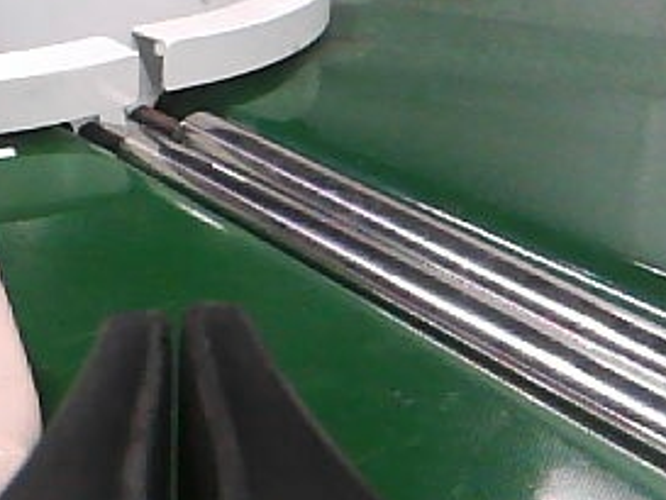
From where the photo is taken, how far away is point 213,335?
114mm

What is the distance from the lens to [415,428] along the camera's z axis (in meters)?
0.452

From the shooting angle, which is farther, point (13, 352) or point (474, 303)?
point (474, 303)

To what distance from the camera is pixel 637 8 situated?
1.020 meters

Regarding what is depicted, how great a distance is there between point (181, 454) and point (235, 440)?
1.1cm

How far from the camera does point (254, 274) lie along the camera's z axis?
54.2 cm

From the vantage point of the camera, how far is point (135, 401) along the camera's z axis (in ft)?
0.335

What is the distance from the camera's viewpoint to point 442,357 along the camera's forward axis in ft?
1.629

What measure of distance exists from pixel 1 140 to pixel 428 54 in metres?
0.343

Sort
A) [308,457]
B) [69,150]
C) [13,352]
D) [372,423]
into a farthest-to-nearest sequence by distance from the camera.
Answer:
[69,150], [372,423], [13,352], [308,457]

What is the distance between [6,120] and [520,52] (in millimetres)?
408

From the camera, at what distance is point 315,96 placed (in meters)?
0.776

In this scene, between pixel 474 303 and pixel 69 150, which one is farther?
pixel 69 150

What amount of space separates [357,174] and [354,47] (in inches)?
9.17

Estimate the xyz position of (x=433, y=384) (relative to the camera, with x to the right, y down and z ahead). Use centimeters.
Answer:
(3.7, 5.0, 48.0)

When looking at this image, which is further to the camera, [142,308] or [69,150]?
[69,150]

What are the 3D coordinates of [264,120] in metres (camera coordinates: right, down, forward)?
(-0.041, -0.078, 0.734)

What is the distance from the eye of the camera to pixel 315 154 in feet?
2.260

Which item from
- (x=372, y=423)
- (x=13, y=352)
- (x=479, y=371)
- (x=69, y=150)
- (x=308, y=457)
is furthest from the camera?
(x=69, y=150)

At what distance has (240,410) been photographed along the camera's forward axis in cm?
10.1

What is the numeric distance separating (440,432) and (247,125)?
31.2cm

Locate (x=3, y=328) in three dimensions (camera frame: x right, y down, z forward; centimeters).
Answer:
(-10.3, 2.5, 37.4)

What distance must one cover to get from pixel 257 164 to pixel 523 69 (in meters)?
0.276
